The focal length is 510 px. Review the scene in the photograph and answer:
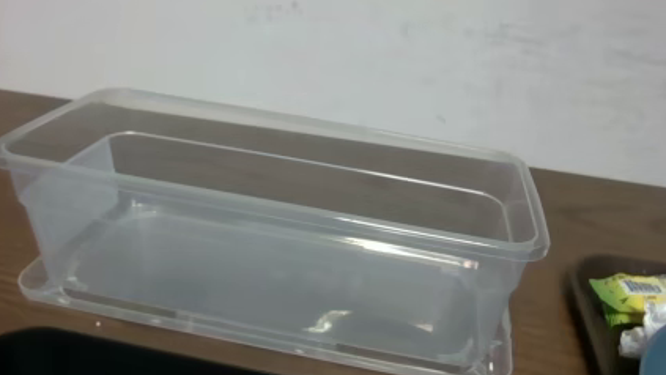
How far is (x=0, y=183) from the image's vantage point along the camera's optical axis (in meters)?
0.475

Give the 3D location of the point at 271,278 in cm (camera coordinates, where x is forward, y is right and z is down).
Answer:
(30.9, -3.7, 5.5)

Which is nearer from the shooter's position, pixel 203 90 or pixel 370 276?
pixel 370 276

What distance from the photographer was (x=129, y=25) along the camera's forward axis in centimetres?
60.5

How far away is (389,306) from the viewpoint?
30.1 cm

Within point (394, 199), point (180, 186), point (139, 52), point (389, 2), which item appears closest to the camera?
point (180, 186)

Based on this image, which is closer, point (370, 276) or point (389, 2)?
point (370, 276)

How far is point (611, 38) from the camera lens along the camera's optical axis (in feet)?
1.734

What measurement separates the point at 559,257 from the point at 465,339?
182 mm

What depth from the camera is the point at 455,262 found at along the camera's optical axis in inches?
10.70

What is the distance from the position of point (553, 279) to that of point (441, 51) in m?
0.277

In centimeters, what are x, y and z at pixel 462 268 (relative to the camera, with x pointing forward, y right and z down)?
(27.3, 7.0, 4.4)

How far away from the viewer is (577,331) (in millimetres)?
353

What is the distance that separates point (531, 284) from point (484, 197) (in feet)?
0.293

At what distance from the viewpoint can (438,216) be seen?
0.390 metres

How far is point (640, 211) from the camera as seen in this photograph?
52.6cm

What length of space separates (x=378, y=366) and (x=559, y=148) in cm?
39.9

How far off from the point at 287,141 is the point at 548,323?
9.29 inches

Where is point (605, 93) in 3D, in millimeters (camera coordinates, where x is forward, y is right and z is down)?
(553, 299, -103)

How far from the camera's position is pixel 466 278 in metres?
0.278

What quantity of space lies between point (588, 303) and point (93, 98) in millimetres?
391

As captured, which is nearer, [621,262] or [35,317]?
[35,317]

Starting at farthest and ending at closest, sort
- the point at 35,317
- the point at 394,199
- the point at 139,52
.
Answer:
the point at 139,52 → the point at 394,199 → the point at 35,317
